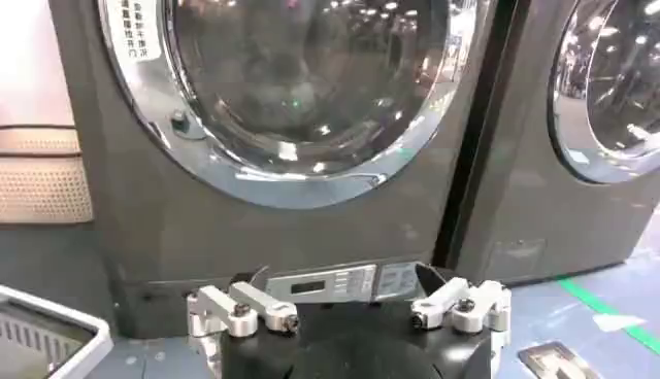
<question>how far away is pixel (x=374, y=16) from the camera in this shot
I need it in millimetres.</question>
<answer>around 550 mm</answer>
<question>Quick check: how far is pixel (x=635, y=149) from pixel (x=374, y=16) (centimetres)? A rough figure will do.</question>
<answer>around 72 cm</answer>
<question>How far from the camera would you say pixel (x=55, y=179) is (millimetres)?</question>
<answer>around 884 mm</answer>
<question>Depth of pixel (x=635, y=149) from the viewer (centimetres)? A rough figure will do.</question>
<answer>around 80 cm</answer>
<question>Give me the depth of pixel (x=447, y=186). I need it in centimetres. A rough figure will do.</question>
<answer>around 75 cm</answer>
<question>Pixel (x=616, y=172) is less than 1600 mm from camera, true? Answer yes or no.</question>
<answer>yes</answer>
